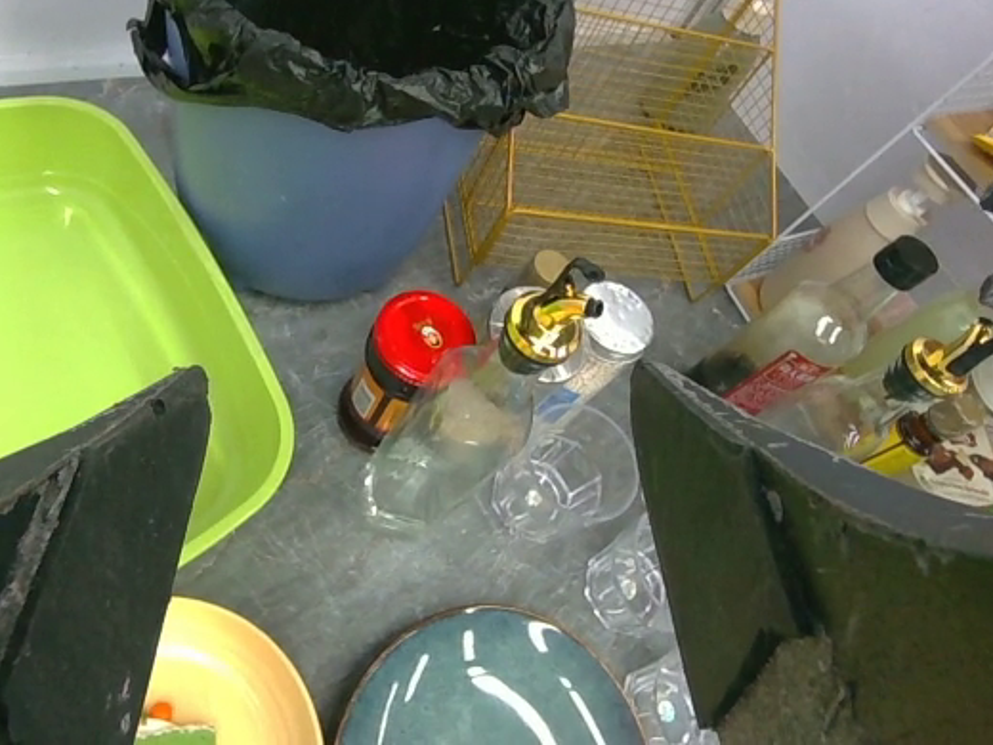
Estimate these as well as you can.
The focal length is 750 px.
Q: Compared to the cap at pixel 906,262, is the green tub at pixel 10,272 more to the left or to the right in this photo?
A: left
Q: The red-lidded jar is fixed in place; which horizontal direction should the green tub at pixel 10,272 be shifted to reach it?
A: right
Q: From the camera's view, to reach the red-lidded jar, which way must the bottle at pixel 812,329 travel horizontally?
A: left
Q: Compared with 1 cm, is the cap at pixel 906,262 narrower? True or false?
A: false
